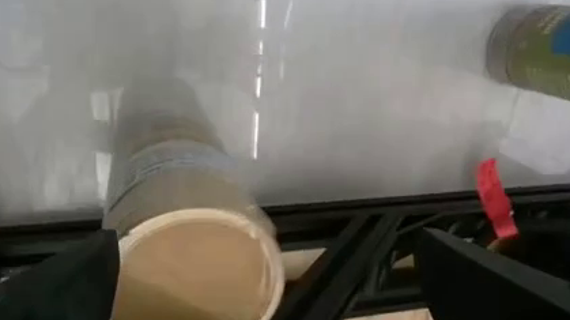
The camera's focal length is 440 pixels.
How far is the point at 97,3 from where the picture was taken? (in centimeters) 19.9
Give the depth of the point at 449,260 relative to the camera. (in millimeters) 96
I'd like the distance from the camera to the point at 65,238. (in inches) 8.7
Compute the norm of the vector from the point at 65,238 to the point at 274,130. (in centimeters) 12.6
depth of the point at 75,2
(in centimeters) 19.6
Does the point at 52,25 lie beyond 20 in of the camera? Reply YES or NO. NO
